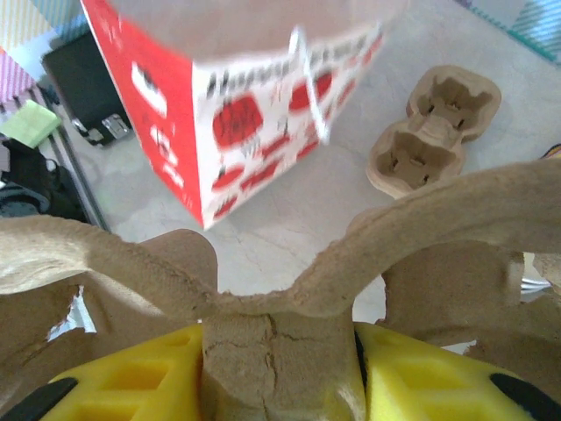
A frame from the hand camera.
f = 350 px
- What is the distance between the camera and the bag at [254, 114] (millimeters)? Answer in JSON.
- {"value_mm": 271}
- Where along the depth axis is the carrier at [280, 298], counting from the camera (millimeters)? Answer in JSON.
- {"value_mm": 67}
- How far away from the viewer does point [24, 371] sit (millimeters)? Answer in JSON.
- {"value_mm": 100}
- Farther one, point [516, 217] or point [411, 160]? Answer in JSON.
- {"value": "point [411, 160]"}
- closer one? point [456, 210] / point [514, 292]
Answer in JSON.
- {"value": "point [456, 210]"}
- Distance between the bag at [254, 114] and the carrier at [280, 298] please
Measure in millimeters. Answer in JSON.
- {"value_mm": 226}
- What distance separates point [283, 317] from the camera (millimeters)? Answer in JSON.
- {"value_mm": 67}
